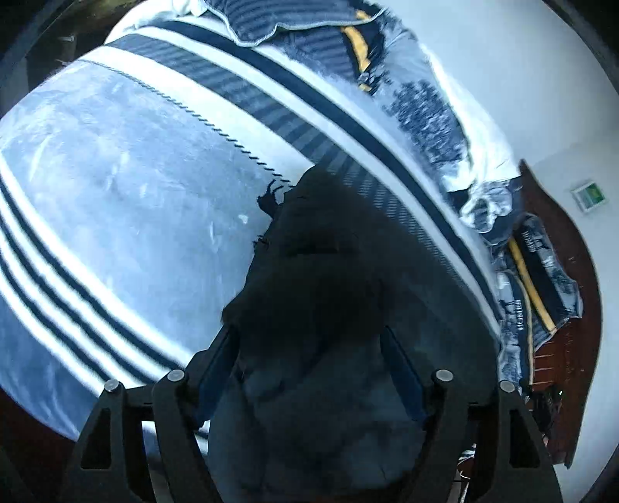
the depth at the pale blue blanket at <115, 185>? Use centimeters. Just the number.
16.3
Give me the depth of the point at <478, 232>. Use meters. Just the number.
0.762
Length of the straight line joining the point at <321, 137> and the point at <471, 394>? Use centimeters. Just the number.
41.4
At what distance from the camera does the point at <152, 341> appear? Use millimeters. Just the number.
155
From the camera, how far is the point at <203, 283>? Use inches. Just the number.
7.7
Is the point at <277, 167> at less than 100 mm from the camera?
No.
